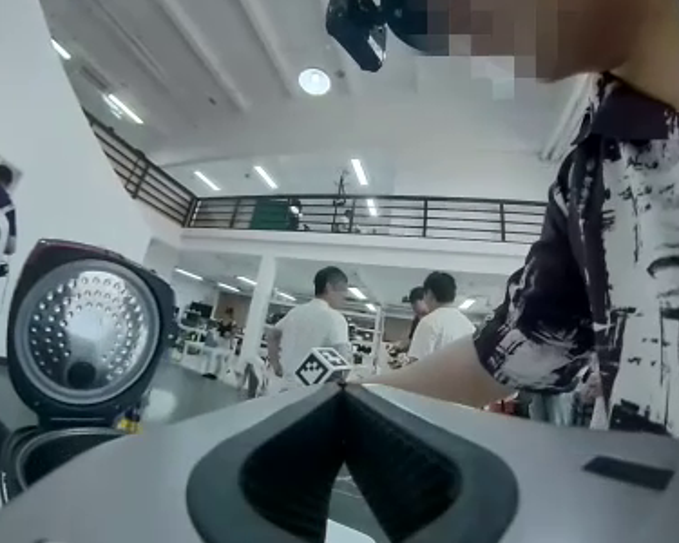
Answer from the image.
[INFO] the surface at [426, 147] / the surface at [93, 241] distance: 5.80 m
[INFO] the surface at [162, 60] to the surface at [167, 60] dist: 0.15 m
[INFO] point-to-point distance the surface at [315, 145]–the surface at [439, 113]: 2.76 m
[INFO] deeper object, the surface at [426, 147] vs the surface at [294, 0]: The surface at [426, 147]
